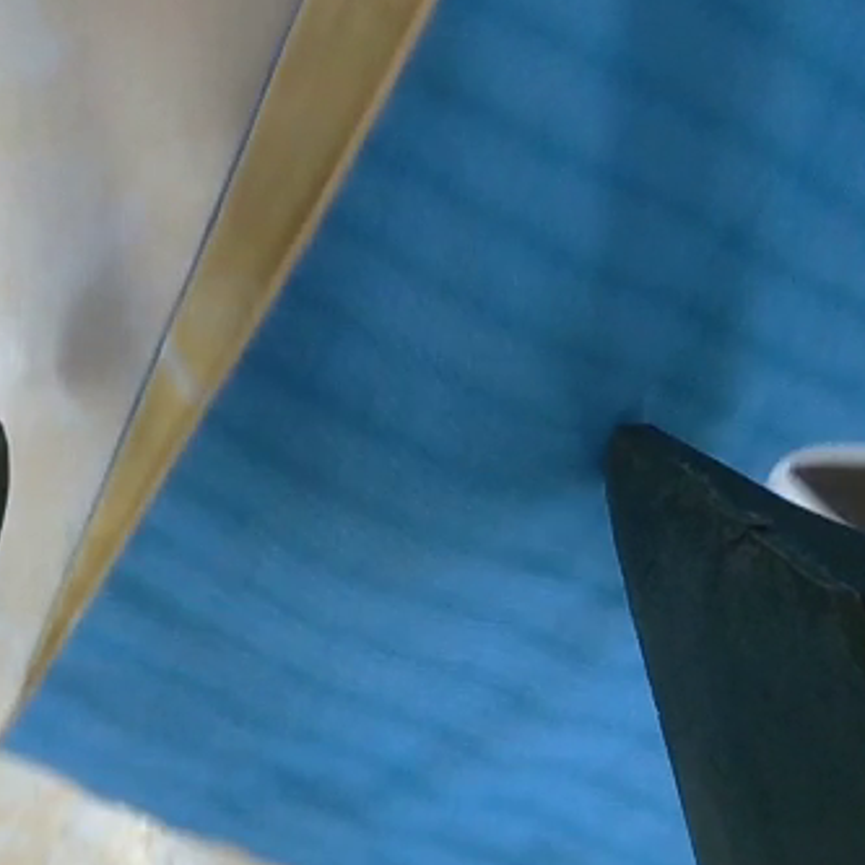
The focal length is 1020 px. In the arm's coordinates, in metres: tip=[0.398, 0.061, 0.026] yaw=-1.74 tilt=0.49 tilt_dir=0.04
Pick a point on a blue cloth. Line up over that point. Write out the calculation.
Blue cloth: pixel (762, 154)
Spot straight below the gripper: (307, 432)
Error right in the image ≈ 0.055 m
Error up in the image ≈ 0.045 m
Image right, in the arm's axes = (cos(yaw), sin(yaw)) = (cos(-1.74), sin(-1.74)) = (-0.168, -0.986)
Image up, in the arm's axes = (-sin(yaw), cos(yaw)) = (0.986, -0.168)
Move = error right * image right + error up * image up = 0.055 * (-0.168, -0.986) + 0.045 * (0.986, -0.168) = (0.035, -0.062) m
Goal = tip + move = (0.398, 0.061) + (0.035, -0.062) = (0.433, -0.001) m
Length of the move = sqrt(0.035^2 + (-0.062)^2) = 0.071 m
Lined up to begin with (within 0.02 m)? 0.071 >= 0.02, so no
